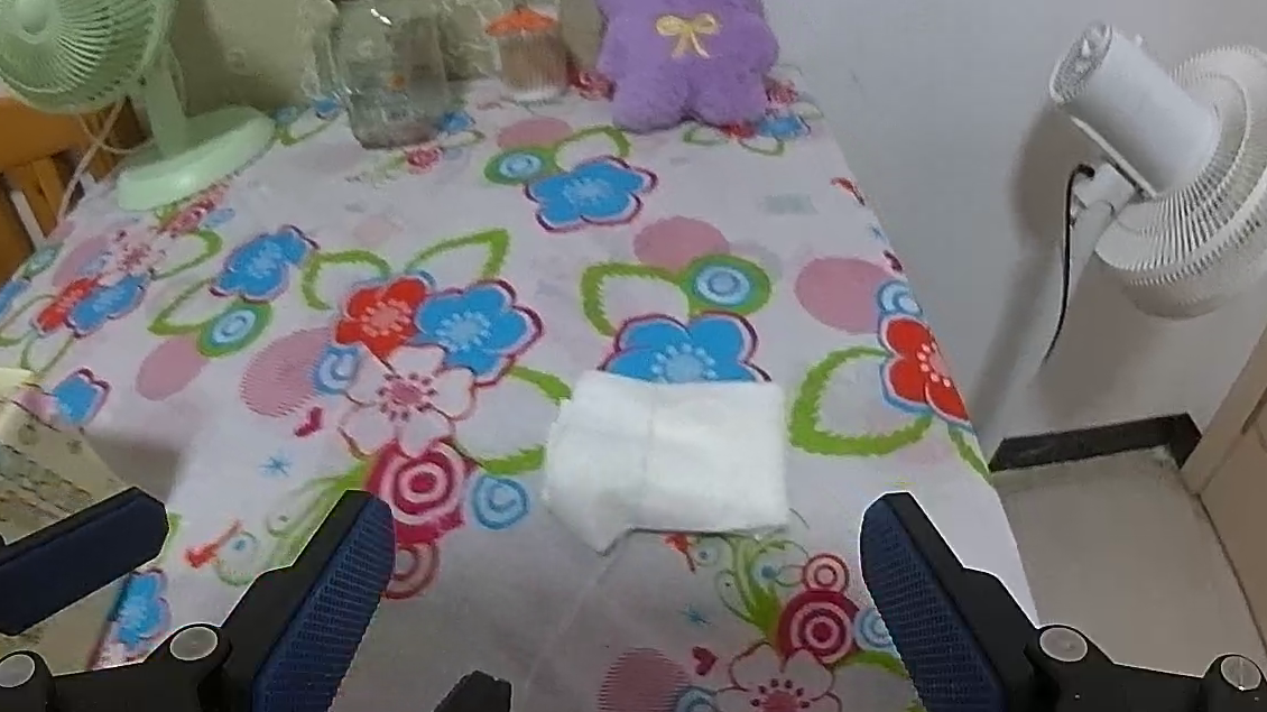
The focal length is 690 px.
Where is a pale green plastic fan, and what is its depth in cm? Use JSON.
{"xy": [77, 21], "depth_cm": 35.3}
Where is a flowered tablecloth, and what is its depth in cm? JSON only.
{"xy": [431, 268], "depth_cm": 39.1}
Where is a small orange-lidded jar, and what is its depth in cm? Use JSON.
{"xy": [528, 49], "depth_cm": 53.5}
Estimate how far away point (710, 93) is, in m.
0.489
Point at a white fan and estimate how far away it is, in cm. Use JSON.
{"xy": [1182, 178], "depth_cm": 45.9}
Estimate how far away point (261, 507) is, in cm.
26.5
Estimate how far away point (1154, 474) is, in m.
1.019
